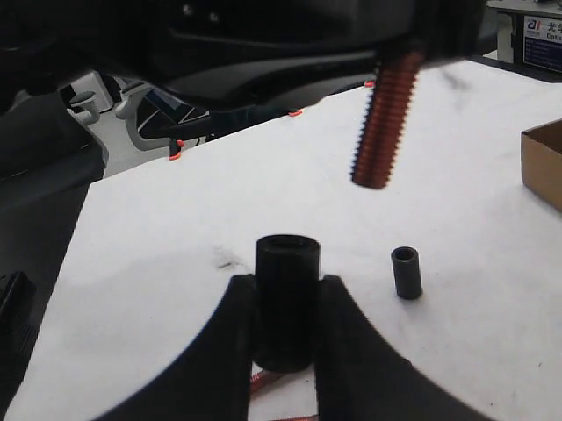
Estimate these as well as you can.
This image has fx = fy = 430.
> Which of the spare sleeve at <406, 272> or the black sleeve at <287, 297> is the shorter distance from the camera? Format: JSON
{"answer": "black sleeve"}
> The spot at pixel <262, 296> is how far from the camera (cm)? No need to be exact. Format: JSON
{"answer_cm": 11}
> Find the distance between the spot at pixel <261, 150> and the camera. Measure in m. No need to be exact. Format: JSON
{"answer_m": 0.59}
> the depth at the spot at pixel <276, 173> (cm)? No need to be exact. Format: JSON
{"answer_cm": 52}
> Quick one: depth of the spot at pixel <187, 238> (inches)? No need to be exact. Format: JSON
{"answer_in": 18}
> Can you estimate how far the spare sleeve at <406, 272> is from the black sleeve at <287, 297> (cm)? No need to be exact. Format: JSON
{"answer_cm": 20}
